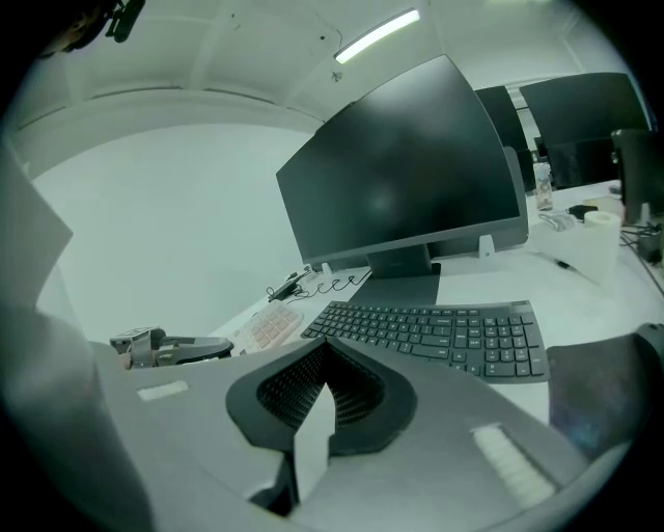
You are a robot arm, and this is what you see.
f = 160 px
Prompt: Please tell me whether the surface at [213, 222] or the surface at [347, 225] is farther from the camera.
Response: The surface at [213, 222]

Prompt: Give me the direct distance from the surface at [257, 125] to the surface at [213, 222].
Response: Roughly 156 cm

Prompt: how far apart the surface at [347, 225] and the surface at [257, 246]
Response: Roughly 129 cm

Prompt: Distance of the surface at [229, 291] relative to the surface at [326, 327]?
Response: Roughly 121 cm

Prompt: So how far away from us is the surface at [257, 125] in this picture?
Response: Roughly 157 cm

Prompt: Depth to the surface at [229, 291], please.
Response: Roughly 117 cm

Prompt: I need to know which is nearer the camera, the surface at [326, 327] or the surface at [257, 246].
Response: The surface at [326, 327]

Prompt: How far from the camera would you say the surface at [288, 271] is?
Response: Roughly 158 cm

